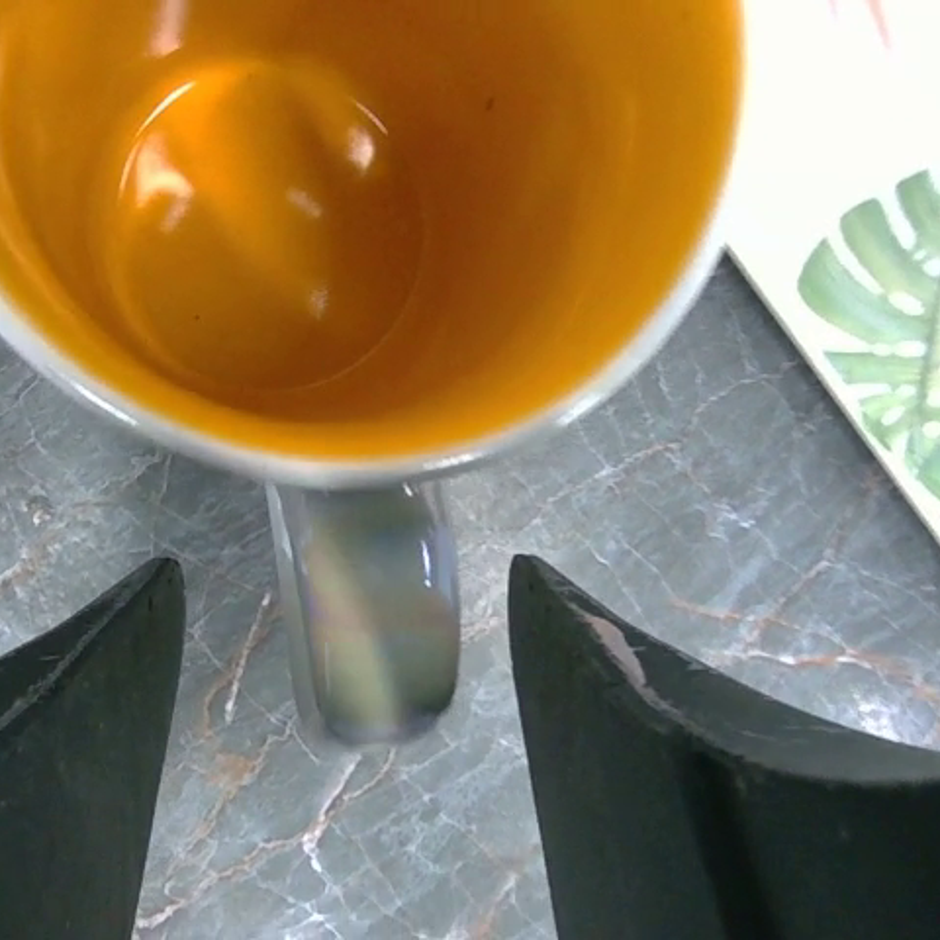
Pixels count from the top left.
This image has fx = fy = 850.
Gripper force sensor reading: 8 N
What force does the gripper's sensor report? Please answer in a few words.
8 N
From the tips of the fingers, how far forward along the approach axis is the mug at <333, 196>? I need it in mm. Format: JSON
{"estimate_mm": 83}
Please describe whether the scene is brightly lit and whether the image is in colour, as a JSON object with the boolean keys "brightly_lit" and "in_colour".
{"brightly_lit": true, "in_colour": true}
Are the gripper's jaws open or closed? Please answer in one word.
Open
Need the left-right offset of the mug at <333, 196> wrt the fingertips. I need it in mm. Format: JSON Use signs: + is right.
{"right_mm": -2}
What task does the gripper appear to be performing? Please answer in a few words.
Grasping a mug by its handle
